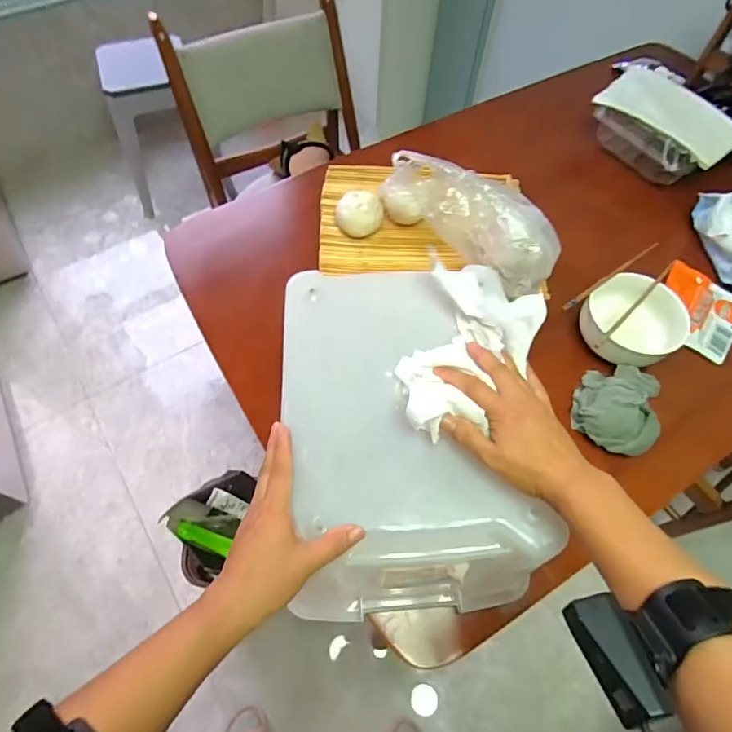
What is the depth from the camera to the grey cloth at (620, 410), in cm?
69.2
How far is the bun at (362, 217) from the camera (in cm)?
84.6
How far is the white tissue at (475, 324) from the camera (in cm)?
48.8
